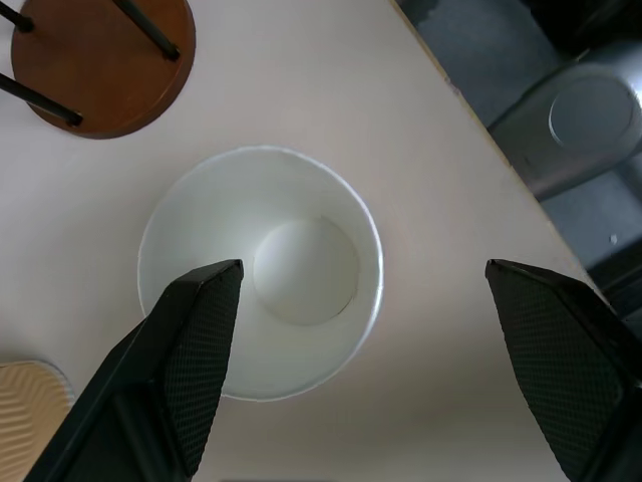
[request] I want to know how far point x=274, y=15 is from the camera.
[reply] 0.210 meters
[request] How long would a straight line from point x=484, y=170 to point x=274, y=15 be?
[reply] 0.136 meters
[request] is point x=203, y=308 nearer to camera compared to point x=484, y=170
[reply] yes
